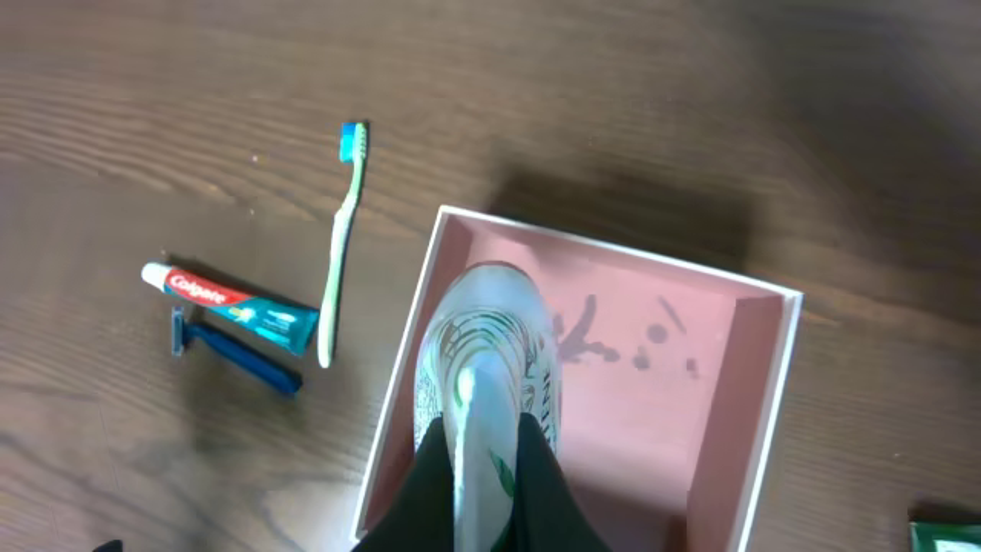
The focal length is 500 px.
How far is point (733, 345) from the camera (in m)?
0.316
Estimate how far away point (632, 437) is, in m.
0.333
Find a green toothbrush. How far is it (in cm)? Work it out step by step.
Pixel: (353, 154)
Endpoints: (322, 367), (357, 122)
Span in the image = √((357 - 322)² + (367 - 122)²) = 247 px
True span ≈ 18.6 cm
Distance = focal length · true span / span in the image = 500 · 18.6 / 247 = 37.7 cm
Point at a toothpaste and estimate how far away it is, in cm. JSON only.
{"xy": [284, 322], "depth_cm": 37.1}
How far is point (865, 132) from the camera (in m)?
0.328
